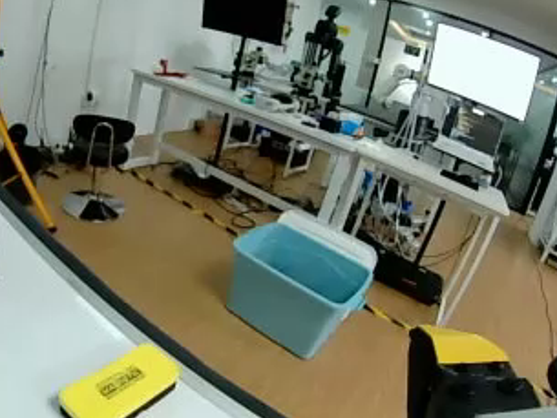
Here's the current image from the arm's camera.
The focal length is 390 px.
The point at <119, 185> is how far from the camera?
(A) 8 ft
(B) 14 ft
(A) 8 ft

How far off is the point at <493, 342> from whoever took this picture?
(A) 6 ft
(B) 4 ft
(A) 6 ft

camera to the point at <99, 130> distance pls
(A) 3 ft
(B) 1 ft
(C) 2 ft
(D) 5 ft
(D) 5 ft

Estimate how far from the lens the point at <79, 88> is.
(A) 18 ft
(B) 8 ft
(B) 8 ft

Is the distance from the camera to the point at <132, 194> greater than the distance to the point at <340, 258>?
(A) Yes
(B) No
(A) Yes

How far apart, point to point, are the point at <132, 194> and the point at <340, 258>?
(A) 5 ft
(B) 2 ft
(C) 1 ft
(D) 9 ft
(A) 5 ft

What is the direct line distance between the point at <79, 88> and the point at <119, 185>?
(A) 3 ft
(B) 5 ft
(A) 3 ft

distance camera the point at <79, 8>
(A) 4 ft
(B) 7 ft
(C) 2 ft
(B) 7 ft

